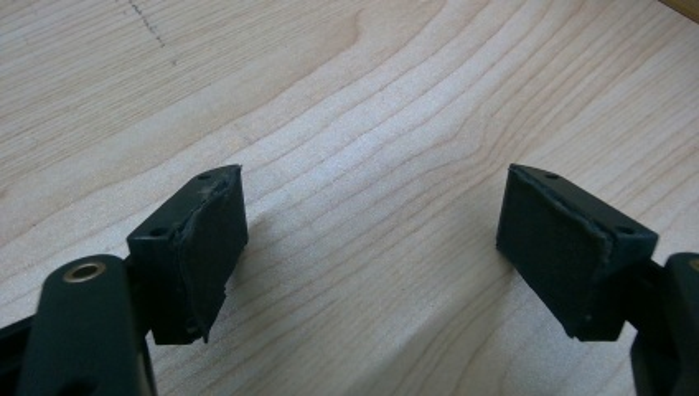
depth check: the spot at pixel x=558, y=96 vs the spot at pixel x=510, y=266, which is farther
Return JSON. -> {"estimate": "spot at pixel x=558, y=96"}
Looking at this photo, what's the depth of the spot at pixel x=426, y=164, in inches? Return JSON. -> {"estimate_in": 4.4}
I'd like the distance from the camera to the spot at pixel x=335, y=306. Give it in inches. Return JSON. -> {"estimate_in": 3.7}
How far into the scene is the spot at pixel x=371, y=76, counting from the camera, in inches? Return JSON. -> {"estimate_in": 5.0}
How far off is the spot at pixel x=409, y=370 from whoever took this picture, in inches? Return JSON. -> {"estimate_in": 3.4}
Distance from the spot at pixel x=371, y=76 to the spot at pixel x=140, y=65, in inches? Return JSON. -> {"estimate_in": 3.3}
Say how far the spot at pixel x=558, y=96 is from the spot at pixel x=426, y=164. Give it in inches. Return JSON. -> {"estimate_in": 2.2}
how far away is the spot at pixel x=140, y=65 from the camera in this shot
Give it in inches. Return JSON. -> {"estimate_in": 5.0}
